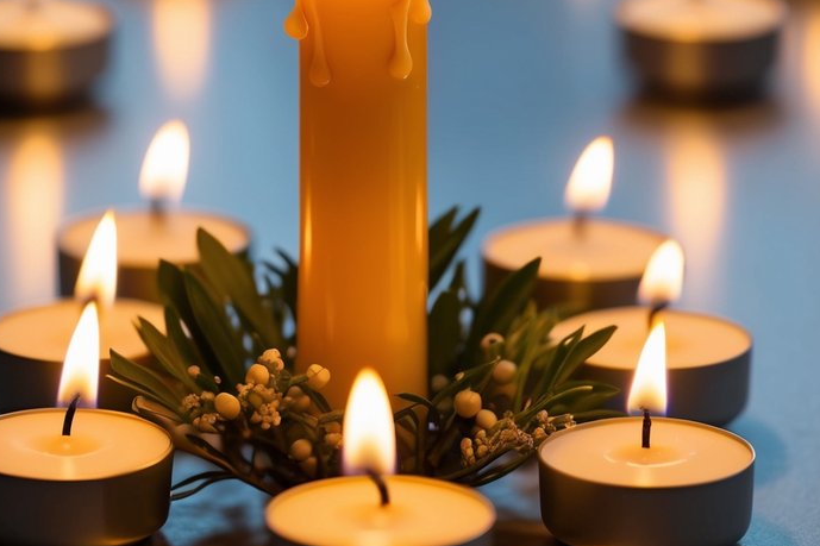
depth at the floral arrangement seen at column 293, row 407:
26.0 in
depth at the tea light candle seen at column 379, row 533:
24.4 in
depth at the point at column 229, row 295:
27.7 in
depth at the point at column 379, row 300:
25.9 in
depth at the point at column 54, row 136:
37.0 in
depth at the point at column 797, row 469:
28.0 in
